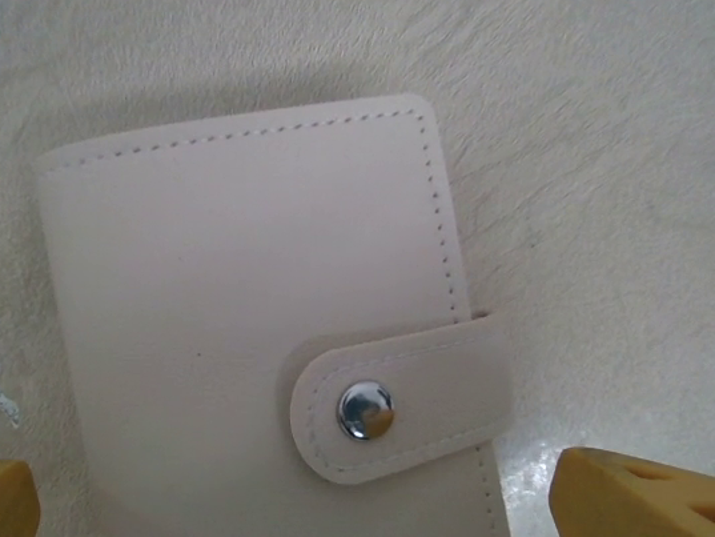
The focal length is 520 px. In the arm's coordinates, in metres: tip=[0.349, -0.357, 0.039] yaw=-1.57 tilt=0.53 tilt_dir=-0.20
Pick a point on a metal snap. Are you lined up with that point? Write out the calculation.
Metal snap: pixel (365, 411)
Going straight down, the gripper lands at: (288, 475)
Gap right in the image: about 0.011 m
Gap up in the image: about 0.014 m
Image right, in the arm's axes = (cos(yaw), sin(yaw)) = (cos(-1.57), sin(-1.57)) = (0.001, -1.000)
Image up, in the arm's axes = (-sin(yaw), cos(yaw)) = (1.000, 0.001)
Move = gap right * image right + gap up * image up = 0.011 * (0.001, -1.000) + 0.014 * (1.000, 0.001) = (0.014, -0.011) m
Goal = tip + move = (0.349, -0.357) + (0.014, -0.011) = (0.363, -0.368) m
Distance to move = sqrt(0.014^2 + (-0.011)^2) = 0.018 m
Lined up (within 0.02 m)? 0.018 < 0.02, so yes
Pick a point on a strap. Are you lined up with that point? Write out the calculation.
Strap: pixel (422, 396)
Going straight down, the gripper lands at: (288, 475)
Gap right in the image: about 0.021 m
Gap up in the image: about 0.016 m
Image right, in the arm's axes = (cos(yaw), sin(yaw)) = (cos(-1.57), sin(-1.57)) = (0.001, -1.000)
Image up, in the arm's axes = (-sin(yaw), cos(yaw)) = (1.000, 0.001)
Move = gap right * image right + gap up * image up = 0.021 * (0.001, -1.000) + 0.016 * (1.000, 0.001) = (0.016, -0.021) m
Goal = tip + move = (0.349, -0.357) + (0.016, -0.021) = (0.365, -0.378) m
Distance to move = sqrt(0.016^2 + (-0.021)^2) = 0.026 m
Lined up (within 0.02 m)? 0.026 >= 0.02, so no
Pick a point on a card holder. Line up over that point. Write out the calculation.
Card holder: pixel (224, 316)
Going straight down, the gripper lands at: (288, 475)
Gap right in the image: about -0.012 m
Gap up in the image: about 0.029 m
Image right, in the arm's axes = (cos(yaw), sin(yaw)) = (cos(-1.57), sin(-1.57)) = (0.001, -1.000)
Image up, in the arm's axes = (-sin(yaw), cos(yaw)) = (1.000, 0.001)
Move = gap right * image right + gap up * image up = -0.012 * (0.001, -1.000) + 0.029 * (1.000, 0.001) = (0.029, 0.012) m
Goal = tip + move = (0.349, -0.357) + (0.029, 0.012) = (0.378, -0.345) m
Distance to move = sqrt(0.029^2 + 0.012^2) = 0.031 m
Already lined up (within 0.02 m)? 0.031 >= 0.02, so no
